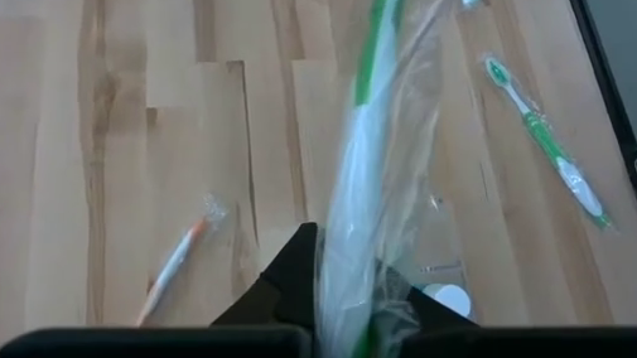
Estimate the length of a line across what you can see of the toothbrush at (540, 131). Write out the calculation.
Real size ≈ 19.2 cm
Opposite edges: (488, 57), (607, 226)
Size in the image = √((607 - 488)² + (226 - 57)²) = 207 px
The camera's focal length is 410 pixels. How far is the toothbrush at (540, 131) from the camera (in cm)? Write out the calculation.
Distance from the camera = focal length · real size / size in the image = 410 · 19.2 / 207 = 38.0 cm
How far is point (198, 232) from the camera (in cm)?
32.7
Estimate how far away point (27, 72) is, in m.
0.349
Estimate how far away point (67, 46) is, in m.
0.360
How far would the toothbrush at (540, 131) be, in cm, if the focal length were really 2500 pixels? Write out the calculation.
Distance from the camera = focal length · real size / size in the image = 2500 · 19.2 / 207 = 231.9 cm
